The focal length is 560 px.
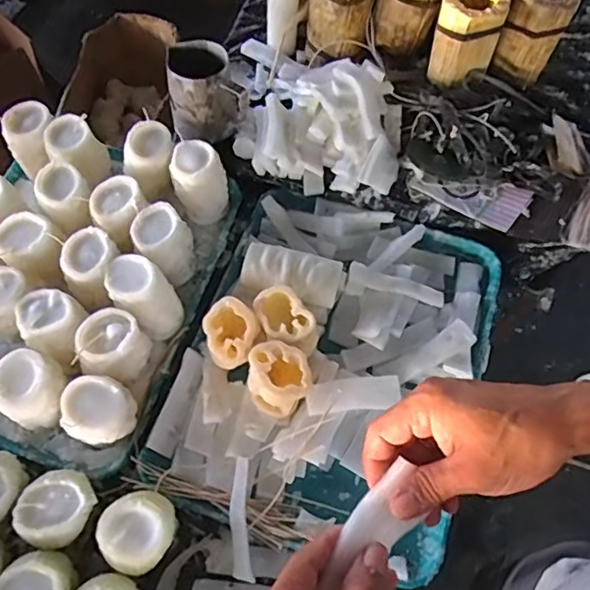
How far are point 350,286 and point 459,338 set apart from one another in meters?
0.149

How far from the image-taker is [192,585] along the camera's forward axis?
58.6 centimetres

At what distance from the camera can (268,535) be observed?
0.592m

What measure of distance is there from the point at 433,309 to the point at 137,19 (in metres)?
0.955

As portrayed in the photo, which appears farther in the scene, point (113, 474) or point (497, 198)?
point (497, 198)

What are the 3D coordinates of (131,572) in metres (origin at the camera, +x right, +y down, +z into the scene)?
(-0.159, 0.270, 0.546)

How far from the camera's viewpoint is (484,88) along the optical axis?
78.1cm

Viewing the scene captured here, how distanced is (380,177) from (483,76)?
21.7 centimetres

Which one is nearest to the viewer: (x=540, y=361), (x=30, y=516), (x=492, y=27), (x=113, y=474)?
(x=30, y=516)

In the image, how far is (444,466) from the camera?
13.71 inches

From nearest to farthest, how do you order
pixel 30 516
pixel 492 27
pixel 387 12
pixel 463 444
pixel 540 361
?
1. pixel 463 444
2. pixel 30 516
3. pixel 492 27
4. pixel 387 12
5. pixel 540 361

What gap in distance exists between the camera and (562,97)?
85.1 centimetres

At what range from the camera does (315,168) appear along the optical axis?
2.475 feet

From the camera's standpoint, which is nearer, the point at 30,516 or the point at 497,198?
the point at 30,516

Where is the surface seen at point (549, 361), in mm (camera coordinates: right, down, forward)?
(635, 167, 1403)

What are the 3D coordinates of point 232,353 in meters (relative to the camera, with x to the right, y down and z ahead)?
(-0.068, 0.065, 0.617)

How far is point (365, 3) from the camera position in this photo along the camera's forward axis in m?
0.796

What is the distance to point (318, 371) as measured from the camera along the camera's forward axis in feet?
2.191

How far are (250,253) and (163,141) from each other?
19.4cm

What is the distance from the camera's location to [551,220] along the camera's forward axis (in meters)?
0.734

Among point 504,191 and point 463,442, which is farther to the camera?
point 504,191

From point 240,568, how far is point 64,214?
1.504 feet

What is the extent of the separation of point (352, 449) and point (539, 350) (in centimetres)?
93.1
